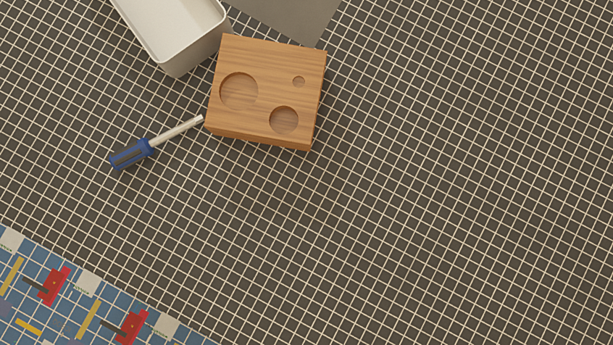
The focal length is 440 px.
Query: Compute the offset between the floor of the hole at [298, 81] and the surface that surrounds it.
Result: 0.4cm
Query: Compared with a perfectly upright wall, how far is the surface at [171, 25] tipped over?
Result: 90 degrees
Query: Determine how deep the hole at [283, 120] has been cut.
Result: 1.3cm
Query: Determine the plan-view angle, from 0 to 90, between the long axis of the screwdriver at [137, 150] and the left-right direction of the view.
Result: 28 degrees
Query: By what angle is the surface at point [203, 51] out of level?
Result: 90 degrees
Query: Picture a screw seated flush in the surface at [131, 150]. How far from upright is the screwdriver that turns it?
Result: 7 degrees
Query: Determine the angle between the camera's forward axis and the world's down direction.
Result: 5 degrees
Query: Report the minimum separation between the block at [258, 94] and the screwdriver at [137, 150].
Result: 1.0cm
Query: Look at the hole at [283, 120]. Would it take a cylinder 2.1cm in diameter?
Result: yes
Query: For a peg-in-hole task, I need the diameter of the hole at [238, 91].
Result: 4.1cm
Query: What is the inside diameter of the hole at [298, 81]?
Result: 1.3cm
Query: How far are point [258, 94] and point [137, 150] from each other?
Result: 14.6cm
